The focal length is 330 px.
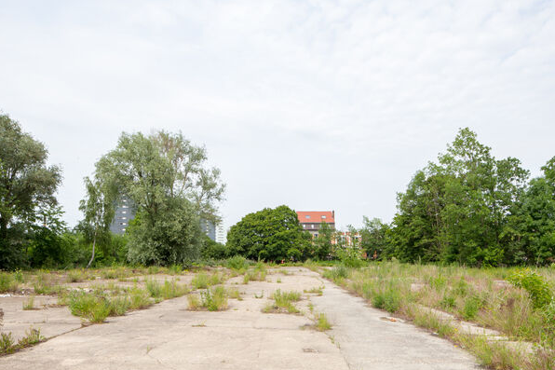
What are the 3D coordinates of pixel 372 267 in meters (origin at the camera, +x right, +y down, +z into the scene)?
(5.75, 5.01, 19.90)

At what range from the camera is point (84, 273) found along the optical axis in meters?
18.4

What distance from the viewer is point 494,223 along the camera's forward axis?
110ft

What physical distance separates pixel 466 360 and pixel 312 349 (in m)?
2.15

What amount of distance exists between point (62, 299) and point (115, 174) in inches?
684

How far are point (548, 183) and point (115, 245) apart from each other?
5020cm

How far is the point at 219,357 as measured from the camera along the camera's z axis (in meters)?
4.47

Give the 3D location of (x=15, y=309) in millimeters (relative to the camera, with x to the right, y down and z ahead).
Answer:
(-6405, 3051, 8056)

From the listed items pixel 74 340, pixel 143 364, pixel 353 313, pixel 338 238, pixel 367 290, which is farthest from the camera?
pixel 338 238

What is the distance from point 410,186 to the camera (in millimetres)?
45409

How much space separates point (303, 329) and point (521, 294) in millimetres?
4567

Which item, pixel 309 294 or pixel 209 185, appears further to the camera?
pixel 209 185

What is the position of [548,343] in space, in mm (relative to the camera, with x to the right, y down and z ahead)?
(3307, 1937, 4032)

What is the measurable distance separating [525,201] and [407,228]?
14671 mm

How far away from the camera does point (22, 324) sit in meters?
6.35

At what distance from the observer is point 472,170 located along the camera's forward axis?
120 feet

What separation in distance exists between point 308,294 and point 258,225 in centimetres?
5040

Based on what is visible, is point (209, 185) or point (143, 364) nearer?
point (143, 364)

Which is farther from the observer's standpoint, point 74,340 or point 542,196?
point 542,196

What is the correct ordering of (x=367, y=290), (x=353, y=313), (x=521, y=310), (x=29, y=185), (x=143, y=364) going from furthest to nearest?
(x=29, y=185), (x=367, y=290), (x=353, y=313), (x=521, y=310), (x=143, y=364)

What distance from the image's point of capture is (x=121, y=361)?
4.24 m

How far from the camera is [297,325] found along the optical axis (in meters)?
6.78

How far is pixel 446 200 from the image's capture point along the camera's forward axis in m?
36.1
